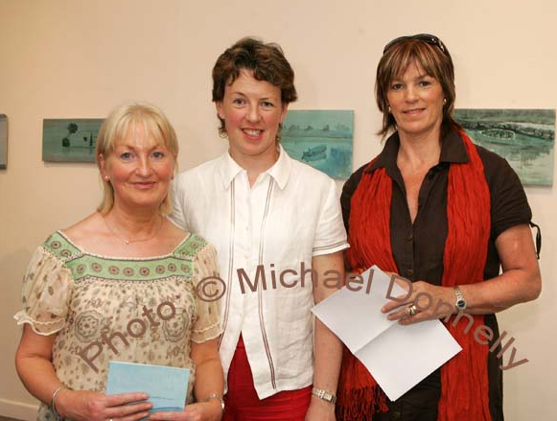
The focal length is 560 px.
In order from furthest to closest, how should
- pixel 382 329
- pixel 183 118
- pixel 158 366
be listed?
1. pixel 183 118
2. pixel 382 329
3. pixel 158 366

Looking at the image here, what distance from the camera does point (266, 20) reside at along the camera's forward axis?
9.75ft

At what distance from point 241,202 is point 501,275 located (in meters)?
0.78

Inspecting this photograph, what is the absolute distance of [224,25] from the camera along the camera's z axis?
3059 mm

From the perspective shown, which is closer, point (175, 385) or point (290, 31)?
point (175, 385)

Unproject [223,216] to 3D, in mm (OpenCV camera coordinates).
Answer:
(-161, 17, 1651)

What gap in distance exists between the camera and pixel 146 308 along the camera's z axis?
4.65 feet

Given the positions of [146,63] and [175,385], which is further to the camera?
[146,63]

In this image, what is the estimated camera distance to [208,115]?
3127 millimetres

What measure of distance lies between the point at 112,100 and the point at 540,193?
7.73 feet

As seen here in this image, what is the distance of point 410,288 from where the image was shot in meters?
1.55

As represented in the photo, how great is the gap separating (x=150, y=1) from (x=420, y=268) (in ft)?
7.75

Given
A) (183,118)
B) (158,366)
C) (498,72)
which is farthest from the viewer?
(183,118)

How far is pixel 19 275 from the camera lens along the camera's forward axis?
11.6 ft

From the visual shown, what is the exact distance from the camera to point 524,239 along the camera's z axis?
1596 millimetres

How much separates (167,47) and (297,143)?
3.13 feet

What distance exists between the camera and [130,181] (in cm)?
147

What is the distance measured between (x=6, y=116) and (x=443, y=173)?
292 cm

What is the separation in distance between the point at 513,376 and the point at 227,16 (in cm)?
234

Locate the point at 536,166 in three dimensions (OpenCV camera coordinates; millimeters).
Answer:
(1172, -201, 2555)

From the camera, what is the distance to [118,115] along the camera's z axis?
4.81ft

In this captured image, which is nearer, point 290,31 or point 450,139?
point 450,139

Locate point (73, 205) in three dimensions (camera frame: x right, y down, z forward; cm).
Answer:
(-125, -3, 341)
